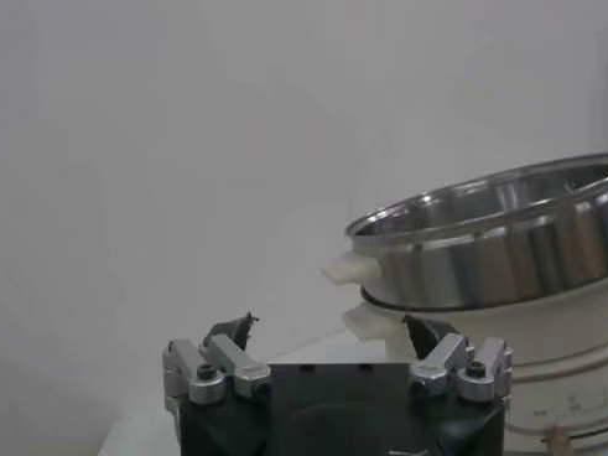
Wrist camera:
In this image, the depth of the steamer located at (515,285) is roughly 0.304 metres.
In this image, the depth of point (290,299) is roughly 0.732 metres.
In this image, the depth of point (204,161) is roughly 0.671 metres.
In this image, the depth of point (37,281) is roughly 0.618 metres.
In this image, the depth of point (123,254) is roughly 0.648 metres.
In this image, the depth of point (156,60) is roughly 0.636 metres.
